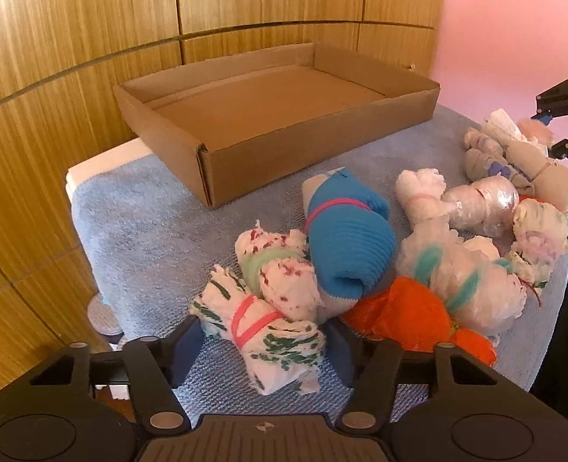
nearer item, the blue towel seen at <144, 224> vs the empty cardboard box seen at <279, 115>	the blue towel
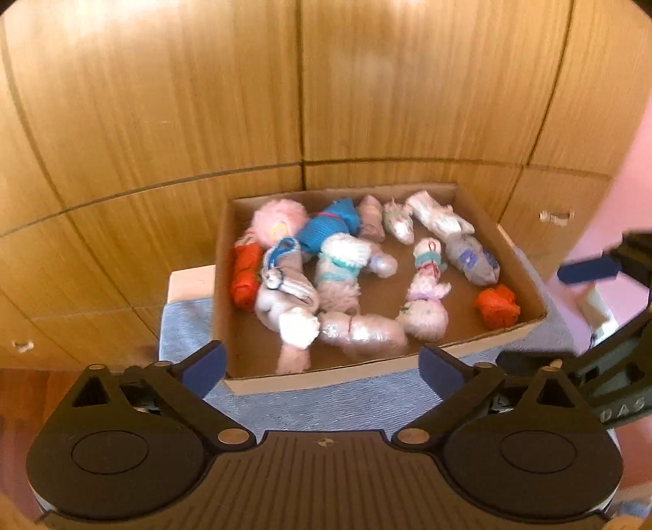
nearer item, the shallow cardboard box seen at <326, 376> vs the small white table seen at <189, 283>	the shallow cardboard box
